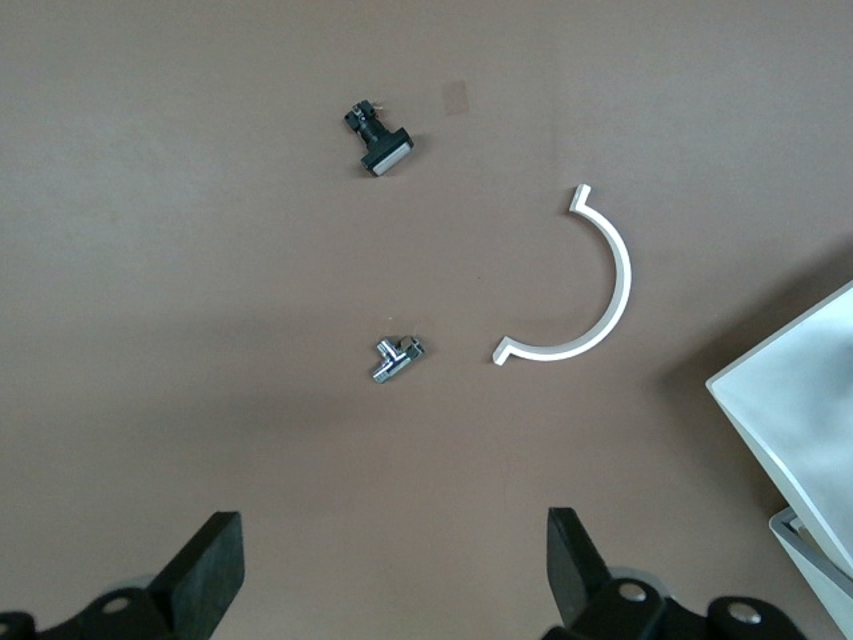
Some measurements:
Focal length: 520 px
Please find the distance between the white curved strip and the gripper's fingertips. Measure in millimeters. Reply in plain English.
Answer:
About 370 mm straight-line.
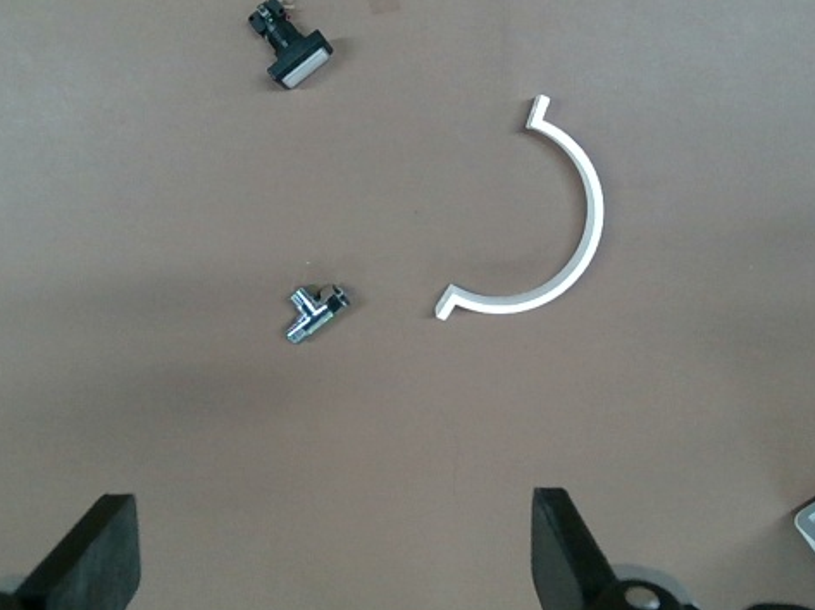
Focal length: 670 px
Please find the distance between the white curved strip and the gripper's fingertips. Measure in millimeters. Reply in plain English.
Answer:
About 396 mm straight-line.
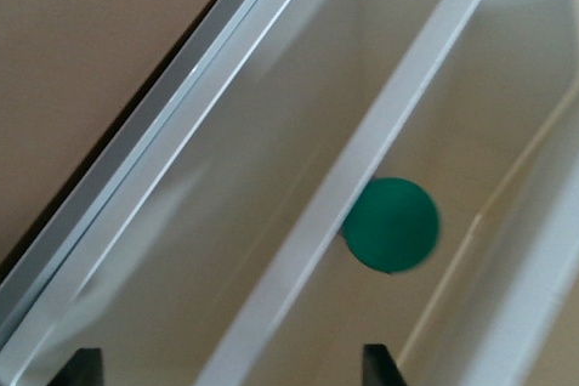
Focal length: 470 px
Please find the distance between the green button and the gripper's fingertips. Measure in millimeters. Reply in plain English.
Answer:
About 93 mm straight-line.
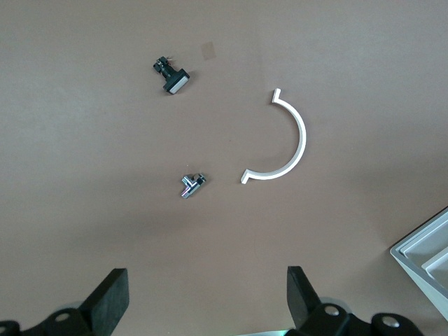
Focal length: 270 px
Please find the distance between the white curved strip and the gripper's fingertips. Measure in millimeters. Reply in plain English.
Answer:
About 386 mm straight-line.
